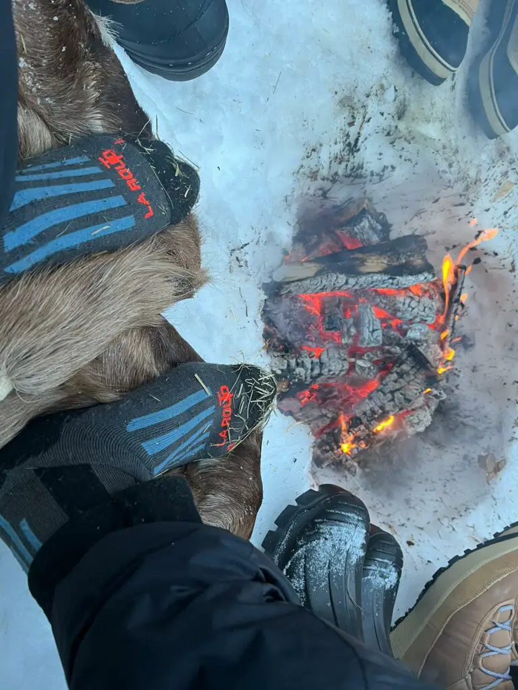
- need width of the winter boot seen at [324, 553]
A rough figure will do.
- My estimate is 11 cm.
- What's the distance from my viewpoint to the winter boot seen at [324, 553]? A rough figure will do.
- I'd say 73 cm.
